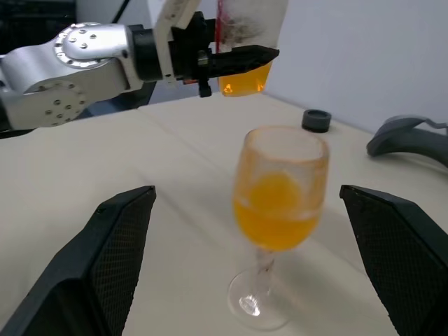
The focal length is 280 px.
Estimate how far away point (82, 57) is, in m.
0.24
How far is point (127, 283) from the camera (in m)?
0.07
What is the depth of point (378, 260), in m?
0.08
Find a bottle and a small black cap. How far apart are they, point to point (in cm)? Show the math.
Bottle: pixel (246, 22), depth ≈ 24.2 cm
Small black cap: pixel (316, 120), depth ≈ 63.1 cm
Gap across the image ≈ 19.9 cm
Depth gap = 63.1 − 24.2 = 38.9 cm
Straight-line distance = √(gap across the image² + depth gap²) = √(19.9² + 38.9²) = 43.7 cm
